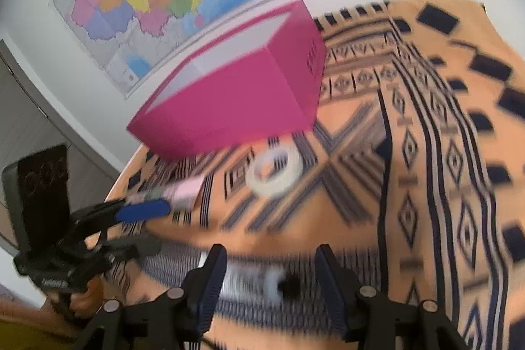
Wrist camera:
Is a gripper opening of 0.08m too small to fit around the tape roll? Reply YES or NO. NO.
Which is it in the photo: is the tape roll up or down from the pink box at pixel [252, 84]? Down.
